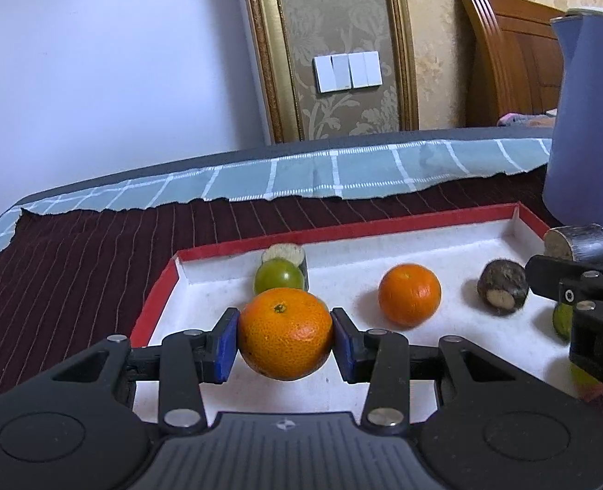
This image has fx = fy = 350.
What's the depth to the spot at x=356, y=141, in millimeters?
556 mm

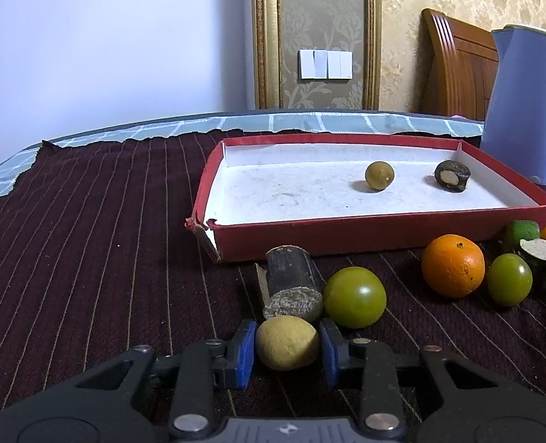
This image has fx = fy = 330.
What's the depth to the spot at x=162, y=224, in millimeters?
272 mm

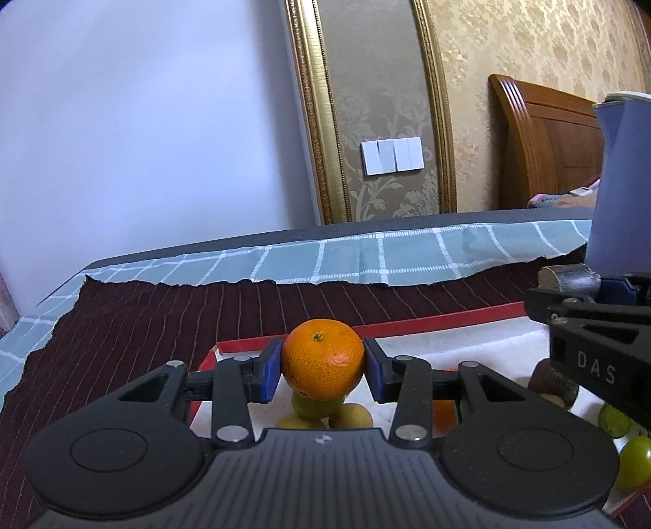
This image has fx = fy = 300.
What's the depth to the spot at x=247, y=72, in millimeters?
678 mm

